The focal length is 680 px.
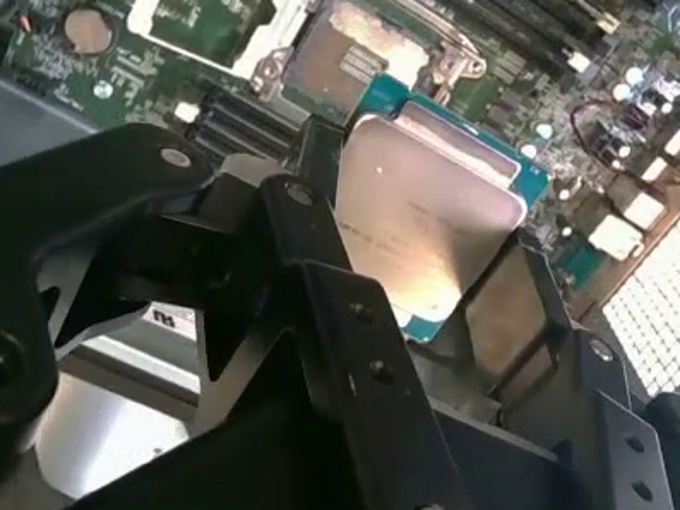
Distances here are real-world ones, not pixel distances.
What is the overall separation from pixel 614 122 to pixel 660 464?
10.76 inches

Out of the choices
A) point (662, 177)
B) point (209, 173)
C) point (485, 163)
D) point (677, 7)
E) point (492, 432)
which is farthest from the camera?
point (662, 177)

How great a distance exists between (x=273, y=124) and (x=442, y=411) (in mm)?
265

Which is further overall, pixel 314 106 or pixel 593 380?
pixel 314 106

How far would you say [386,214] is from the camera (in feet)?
0.47

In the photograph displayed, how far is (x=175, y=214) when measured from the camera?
10.1 cm

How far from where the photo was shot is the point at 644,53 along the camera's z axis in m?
0.31

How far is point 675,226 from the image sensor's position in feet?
1.02

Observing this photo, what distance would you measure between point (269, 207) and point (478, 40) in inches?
9.42

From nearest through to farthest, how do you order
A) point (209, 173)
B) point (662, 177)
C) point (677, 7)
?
1. point (209, 173)
2. point (677, 7)
3. point (662, 177)

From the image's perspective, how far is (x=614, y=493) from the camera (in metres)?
0.08

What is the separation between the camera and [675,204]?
0.32 metres

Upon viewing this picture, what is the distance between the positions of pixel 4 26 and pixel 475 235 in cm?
29.1

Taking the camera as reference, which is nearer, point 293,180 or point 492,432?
point 492,432

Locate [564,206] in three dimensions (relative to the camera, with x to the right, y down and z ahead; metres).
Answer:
(0.119, -0.026, 0.350)

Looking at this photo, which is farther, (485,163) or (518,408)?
(485,163)

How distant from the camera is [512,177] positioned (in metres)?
0.14

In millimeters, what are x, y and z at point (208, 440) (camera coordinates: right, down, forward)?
(-14, 19, 73)

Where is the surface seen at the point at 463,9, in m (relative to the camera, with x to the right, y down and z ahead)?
(0.056, -0.112, 0.301)

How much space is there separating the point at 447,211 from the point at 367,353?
6.8 cm

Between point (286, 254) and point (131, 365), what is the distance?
145 millimetres

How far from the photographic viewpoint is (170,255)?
4.01 inches

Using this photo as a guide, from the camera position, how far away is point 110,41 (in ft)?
1.04
